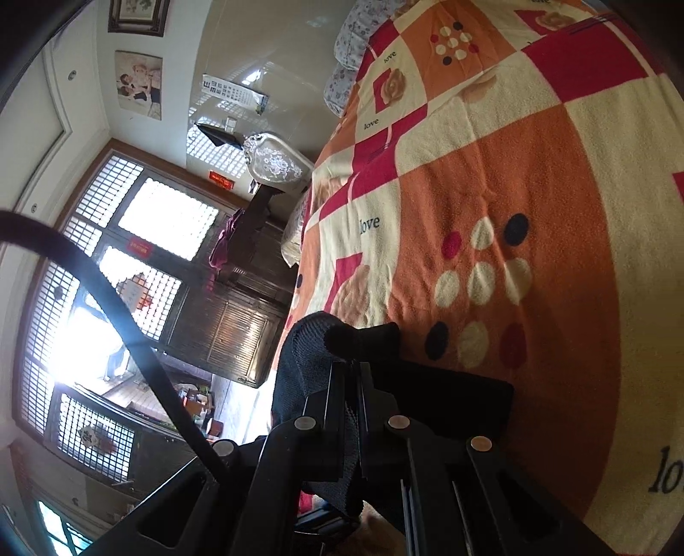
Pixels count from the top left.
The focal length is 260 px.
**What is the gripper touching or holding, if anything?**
a dark piece of cloth

**How far apart, point to point, are the patterned bed seen at <534, 170> and pixel <552, 291>? Answer in cm.**
Estimated: 12 centimeters.

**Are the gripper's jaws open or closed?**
The jaws look closed, or very nearly so.

**Is pixel <321, 137> set back farther from the camera than pixel <272, 317>?**
Nope.

**Tell me if the patterned bed seen at <534, 170> is beyond 30 centimeters from the camera.**
Nope.

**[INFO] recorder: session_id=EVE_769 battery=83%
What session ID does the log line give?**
EVE_769

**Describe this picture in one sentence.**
A wrist or hand-held gripper camera shows a room turned on its side, with black gripper fingers at a dark cloth on a bed covered in an orange, cream and red patterned blanket, and bright latticed windows beyond.

